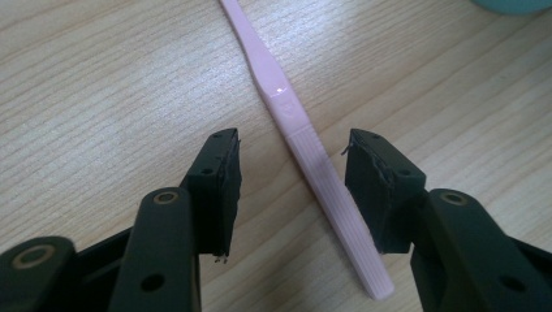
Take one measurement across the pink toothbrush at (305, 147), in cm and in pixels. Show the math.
Real span ≈ 1.3 cm
Edge pixels: (293, 154), (319, 140)
Span in pixels = sqrt((319 - 293)^2 + (154 - 140)^2) = 30 px
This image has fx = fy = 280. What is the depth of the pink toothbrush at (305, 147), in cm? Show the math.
Distance = focal length * real span / span in pixels = 280 * 1.3 / 30 = 12.1 cm
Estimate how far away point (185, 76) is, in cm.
11.4
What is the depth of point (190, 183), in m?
0.074
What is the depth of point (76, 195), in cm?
11.1
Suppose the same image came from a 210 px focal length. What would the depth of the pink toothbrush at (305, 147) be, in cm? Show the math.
Distance = focal length * real span / span in pixels = 210 * 1.3 / 30 = 9.1 cm
